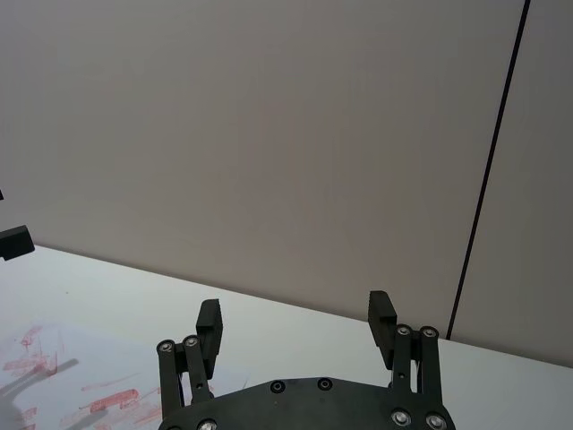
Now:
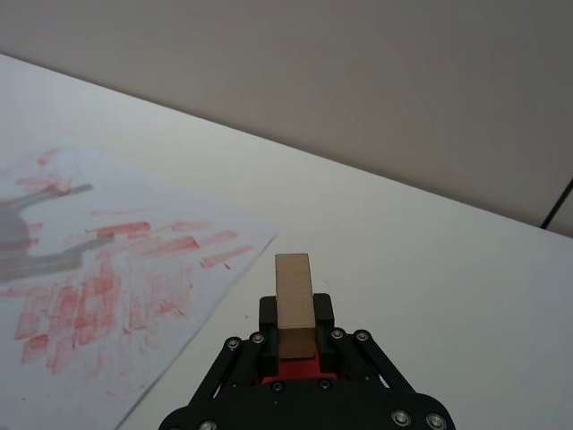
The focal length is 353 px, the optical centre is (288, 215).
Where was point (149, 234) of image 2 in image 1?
[138, 401]
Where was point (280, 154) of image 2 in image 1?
[238, 305]
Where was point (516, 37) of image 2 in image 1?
[394, 212]
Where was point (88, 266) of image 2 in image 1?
out of view
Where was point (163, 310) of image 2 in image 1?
out of view
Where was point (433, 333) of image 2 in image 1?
out of view
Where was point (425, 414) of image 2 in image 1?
on the gripper
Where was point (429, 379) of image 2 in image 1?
out of view
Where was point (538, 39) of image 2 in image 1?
[407, 214]
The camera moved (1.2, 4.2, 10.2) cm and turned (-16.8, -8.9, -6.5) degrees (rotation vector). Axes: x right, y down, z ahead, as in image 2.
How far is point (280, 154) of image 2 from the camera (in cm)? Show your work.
In image 1: (238, 305)
Lens distortion: small
Corrected for the turn = (238, 305) rotated by (16.8, 8.9, 6.5) degrees = (290, 196)
Parallax in y = 196 − 154 = 42 px
Pixels from centre = 196 − 215 = -19 px
Depth = (focal length × move down − pixels from centre × move ahead) ÷ parallax = (353 × 4.2 − (-19) × 10.2) ÷ 42 = (1482.6 − (-193.8)) ÷ 42 = 1676.4 ÷ 42 = 39.9 cm
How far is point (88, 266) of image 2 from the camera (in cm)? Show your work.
In image 1: out of view, so can't triangulate
Depth ≈ 25.5 cm
